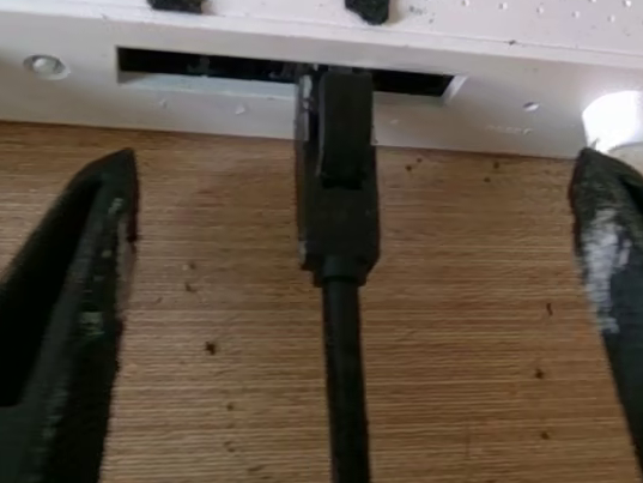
Query: In this picture, how far from the camera is point [43, 114] (m)?
Result: 0.131 m
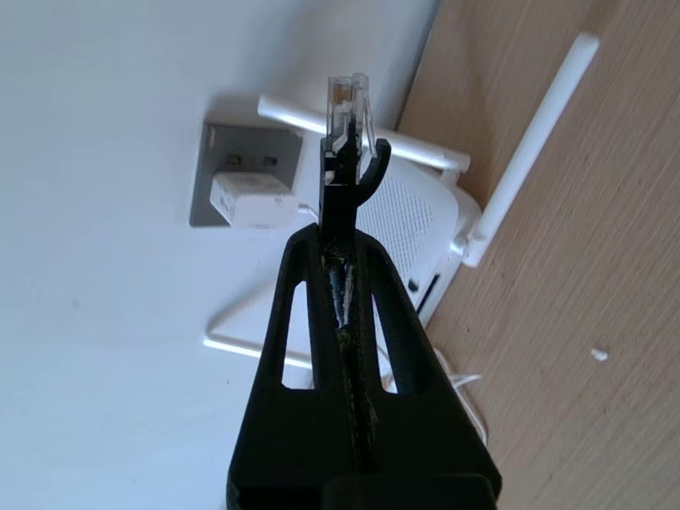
Query: In this picture, how far from the camera is the flat white router located at [418, 220] (m)?
Result: 0.395 m
